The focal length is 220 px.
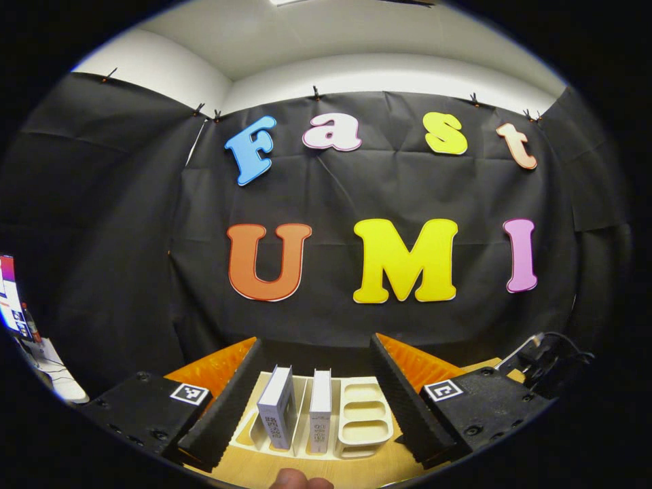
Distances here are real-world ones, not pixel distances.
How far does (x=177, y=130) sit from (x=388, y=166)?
0.872 metres

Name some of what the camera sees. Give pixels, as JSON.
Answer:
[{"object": "bookshelf", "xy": [362, 418]}]

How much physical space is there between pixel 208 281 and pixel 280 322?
0.994 feet

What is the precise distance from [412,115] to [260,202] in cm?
69.7

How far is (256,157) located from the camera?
2.269 ft

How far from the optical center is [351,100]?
2.327ft

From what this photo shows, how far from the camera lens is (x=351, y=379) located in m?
0.392

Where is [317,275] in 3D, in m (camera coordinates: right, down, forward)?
(-0.025, 0.105, 0.646)

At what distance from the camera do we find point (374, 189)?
648 millimetres

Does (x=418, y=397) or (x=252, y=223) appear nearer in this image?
(x=418, y=397)

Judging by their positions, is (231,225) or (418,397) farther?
(231,225)

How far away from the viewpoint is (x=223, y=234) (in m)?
0.682

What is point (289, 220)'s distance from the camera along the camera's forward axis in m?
0.669

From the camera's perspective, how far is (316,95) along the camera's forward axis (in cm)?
72.8

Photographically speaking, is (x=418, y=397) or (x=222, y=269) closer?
(x=418, y=397)

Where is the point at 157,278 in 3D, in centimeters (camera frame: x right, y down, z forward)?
(-60.8, 13.8, 60.6)

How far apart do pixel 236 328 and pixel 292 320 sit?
0.719 ft

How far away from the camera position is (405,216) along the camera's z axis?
2.056 ft
